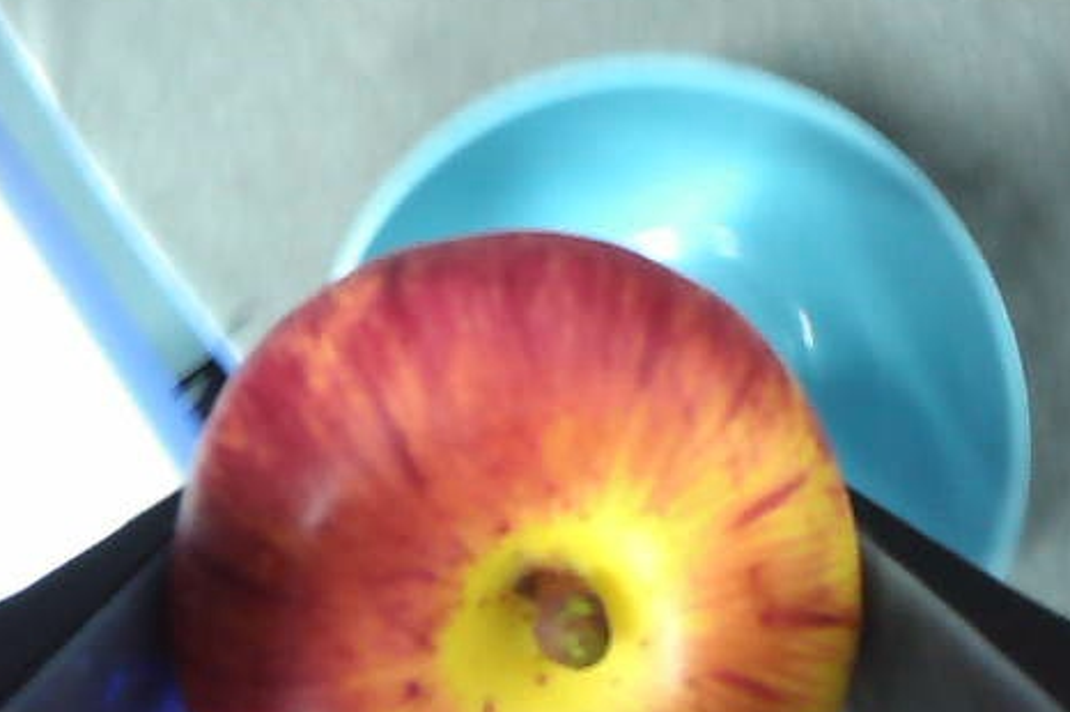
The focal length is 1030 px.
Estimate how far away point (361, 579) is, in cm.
8.6
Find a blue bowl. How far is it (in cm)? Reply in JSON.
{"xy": [701, 164], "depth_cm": 19.7}
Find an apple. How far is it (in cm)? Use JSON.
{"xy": [517, 508], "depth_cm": 8.8}
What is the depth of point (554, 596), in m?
0.088
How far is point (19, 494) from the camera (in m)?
0.254
